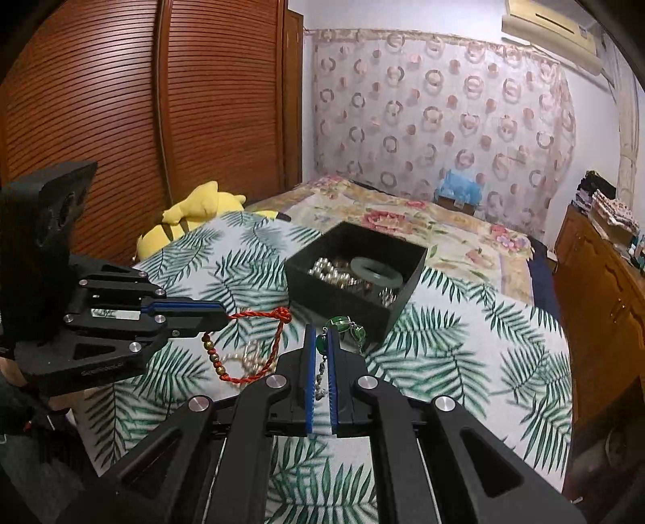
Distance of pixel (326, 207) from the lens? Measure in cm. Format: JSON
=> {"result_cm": 125.4}
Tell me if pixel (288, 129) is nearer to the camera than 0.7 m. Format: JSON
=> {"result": false}
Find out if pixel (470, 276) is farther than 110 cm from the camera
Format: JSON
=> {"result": false}
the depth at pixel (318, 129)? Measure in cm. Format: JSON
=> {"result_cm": 210.0}
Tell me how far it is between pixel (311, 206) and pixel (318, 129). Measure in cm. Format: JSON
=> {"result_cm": 137.1}
